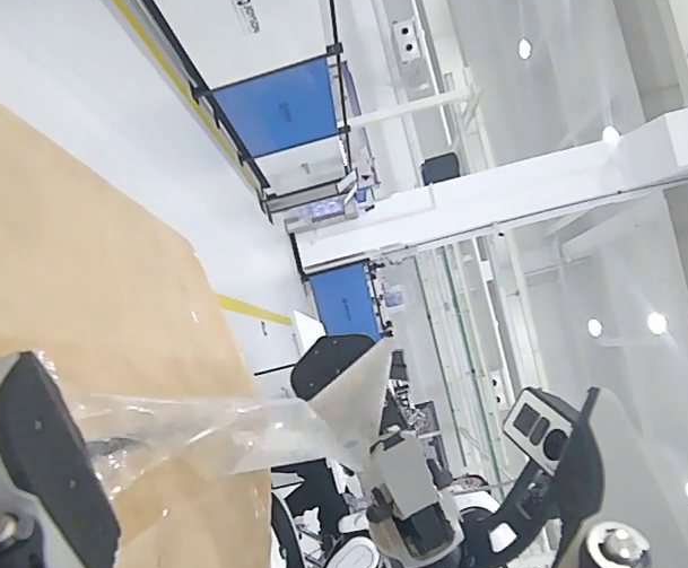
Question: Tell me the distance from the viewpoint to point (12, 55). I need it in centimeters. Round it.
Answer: Close to 169 cm.

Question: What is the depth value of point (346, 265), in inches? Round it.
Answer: Maybe 257 in.

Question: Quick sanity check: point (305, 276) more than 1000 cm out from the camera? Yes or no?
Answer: No.

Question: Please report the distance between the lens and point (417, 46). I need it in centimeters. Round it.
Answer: Around 657 cm.

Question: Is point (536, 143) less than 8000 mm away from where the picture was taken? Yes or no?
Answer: Yes.

